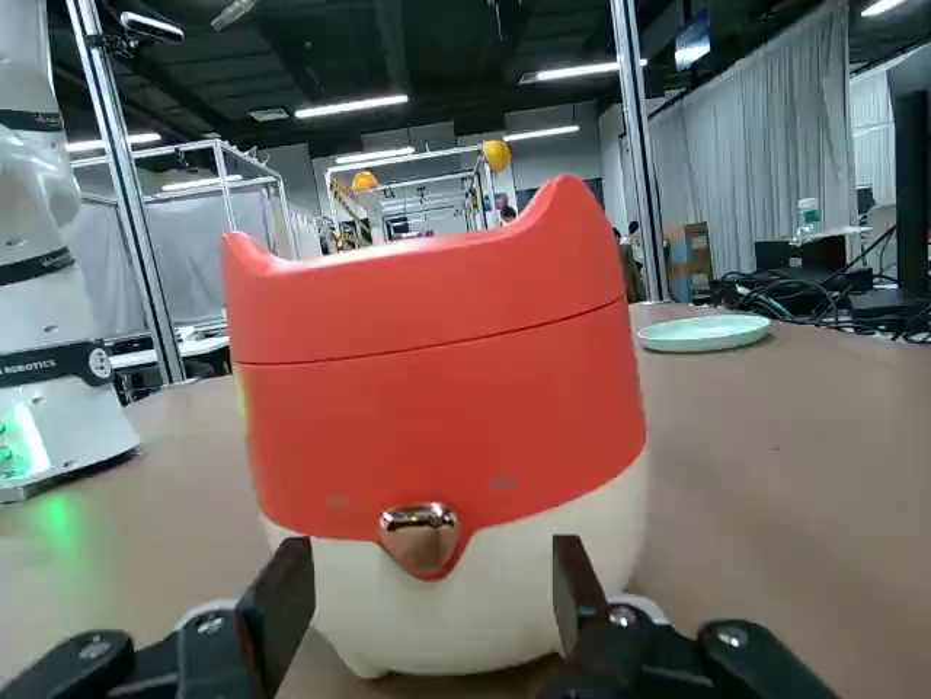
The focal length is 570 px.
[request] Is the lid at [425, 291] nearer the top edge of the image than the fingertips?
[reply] yes
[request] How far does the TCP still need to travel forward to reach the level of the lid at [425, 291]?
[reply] 1 in
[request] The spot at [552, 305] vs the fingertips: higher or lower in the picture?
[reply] higher
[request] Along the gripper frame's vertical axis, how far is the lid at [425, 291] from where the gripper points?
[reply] up 3 in
